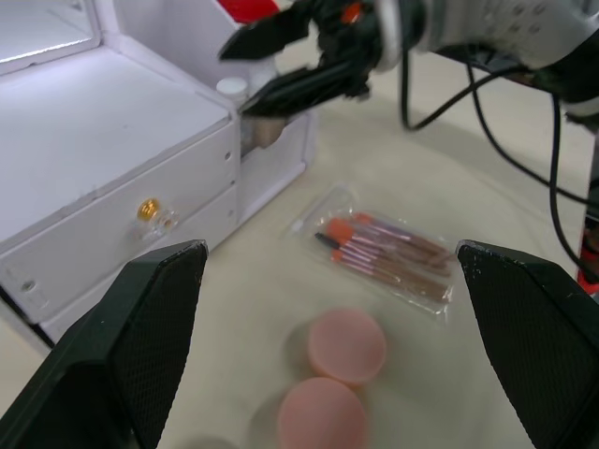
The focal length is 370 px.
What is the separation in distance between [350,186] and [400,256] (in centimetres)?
10.0

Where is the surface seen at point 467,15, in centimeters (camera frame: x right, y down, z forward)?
(10.4, -12.8, 22.6)

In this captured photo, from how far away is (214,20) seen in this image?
333 mm

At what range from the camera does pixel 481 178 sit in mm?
412

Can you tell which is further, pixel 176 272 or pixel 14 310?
pixel 14 310

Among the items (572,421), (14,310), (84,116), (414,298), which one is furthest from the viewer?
(414,298)

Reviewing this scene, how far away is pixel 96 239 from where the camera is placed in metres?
0.194

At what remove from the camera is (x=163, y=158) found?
210 millimetres

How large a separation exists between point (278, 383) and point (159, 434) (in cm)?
18.3

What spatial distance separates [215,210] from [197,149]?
0.187 ft

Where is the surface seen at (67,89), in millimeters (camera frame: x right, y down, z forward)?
(-157, -90, 249)

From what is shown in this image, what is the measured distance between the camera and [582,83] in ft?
0.768

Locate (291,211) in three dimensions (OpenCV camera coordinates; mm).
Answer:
(-7, -10, 355)

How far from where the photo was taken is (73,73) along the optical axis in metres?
0.263

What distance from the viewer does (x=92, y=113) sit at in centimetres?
23.1

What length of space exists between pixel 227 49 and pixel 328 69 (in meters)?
0.102

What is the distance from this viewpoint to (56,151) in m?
0.202

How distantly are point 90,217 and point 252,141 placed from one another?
0.161 m

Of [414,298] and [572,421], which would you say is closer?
[572,421]

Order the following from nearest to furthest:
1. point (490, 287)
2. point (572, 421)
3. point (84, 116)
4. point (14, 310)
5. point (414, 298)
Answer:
point (572, 421) < point (490, 287) < point (14, 310) < point (84, 116) < point (414, 298)

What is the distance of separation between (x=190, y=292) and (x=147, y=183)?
139 millimetres

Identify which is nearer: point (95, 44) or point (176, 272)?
point (176, 272)

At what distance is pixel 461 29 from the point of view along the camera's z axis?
0.232m
